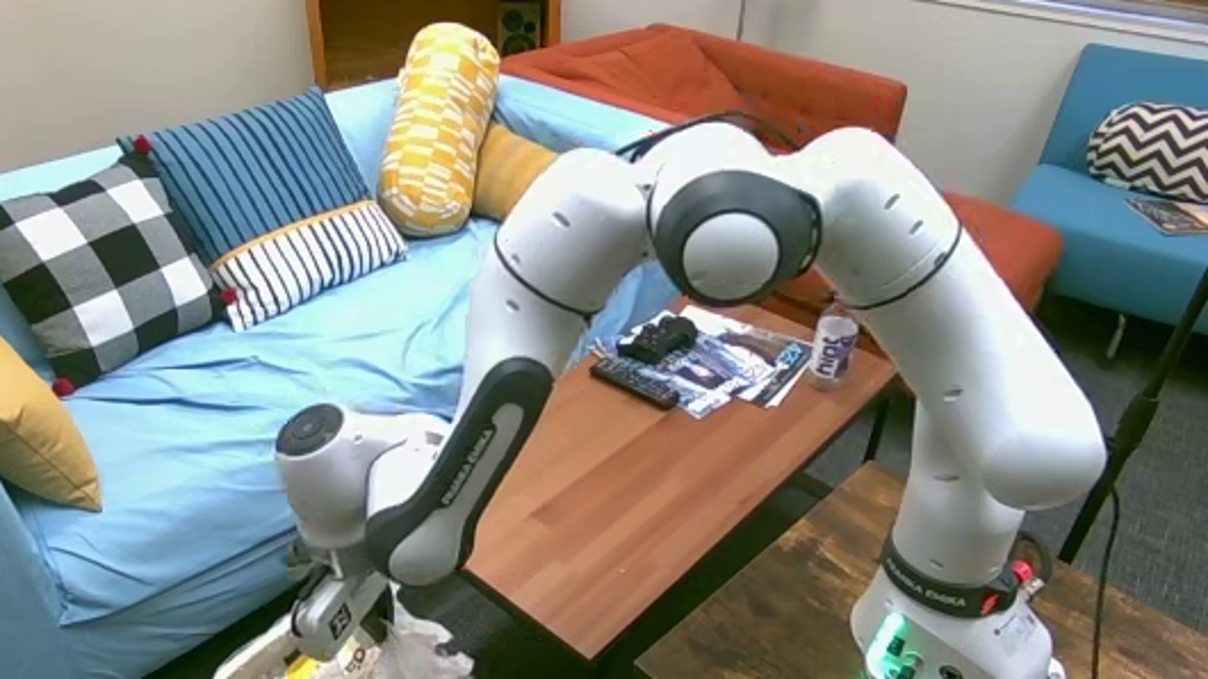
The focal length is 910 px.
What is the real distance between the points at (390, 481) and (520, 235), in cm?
26.1
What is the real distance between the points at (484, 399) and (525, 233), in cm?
14.3
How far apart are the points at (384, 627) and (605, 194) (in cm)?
59.0
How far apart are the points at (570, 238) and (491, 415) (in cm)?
16.2
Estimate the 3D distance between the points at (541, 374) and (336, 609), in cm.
36.8
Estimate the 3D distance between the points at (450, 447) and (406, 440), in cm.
10.2
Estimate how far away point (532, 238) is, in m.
0.745
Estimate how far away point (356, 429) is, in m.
0.855
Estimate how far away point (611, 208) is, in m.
0.726
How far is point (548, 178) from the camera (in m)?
0.744
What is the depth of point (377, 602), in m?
1.021
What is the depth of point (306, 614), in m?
0.911
